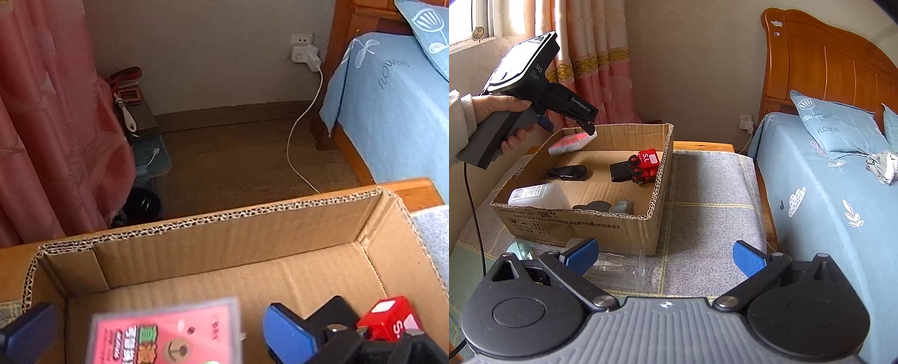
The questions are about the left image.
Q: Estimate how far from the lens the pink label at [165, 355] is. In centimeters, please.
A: about 19.8 cm
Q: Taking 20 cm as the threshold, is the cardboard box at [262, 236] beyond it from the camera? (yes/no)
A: yes
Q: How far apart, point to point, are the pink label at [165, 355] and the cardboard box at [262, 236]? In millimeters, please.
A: about 101 mm
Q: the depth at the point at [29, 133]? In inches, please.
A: about 16.2 in
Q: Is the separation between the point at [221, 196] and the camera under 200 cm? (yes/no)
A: yes
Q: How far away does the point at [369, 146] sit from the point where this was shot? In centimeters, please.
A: about 92.6 cm
